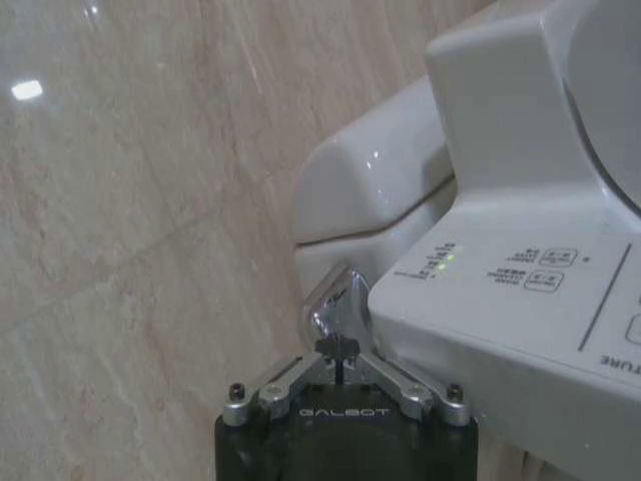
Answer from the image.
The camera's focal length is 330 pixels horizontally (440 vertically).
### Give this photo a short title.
Robot gripper at a white toilet

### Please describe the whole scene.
A black and silver gripper points at a shiny chrome piece on the side of a glossy white toilet. The toilet has a panel with printed labels, buttons and small lit green indicators. Beige tiles with a marble-like pattern fill the left side of the view.

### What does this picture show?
A robot gripper is reaching toward a shiny chrome part on a white toilet with a control panel, next to a beige marble-look tiled surface.

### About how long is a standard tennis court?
A standard tennis court is about 23.8 metres (78 feet) long.

### For this image, determine the depth of the white tank housing at x=371, y=191. Use mm.
246 mm

### Which sits further from the lens, the small chrome flush lever at x=333, y=310 or the surface at x=62, y=173?
the surface at x=62, y=173

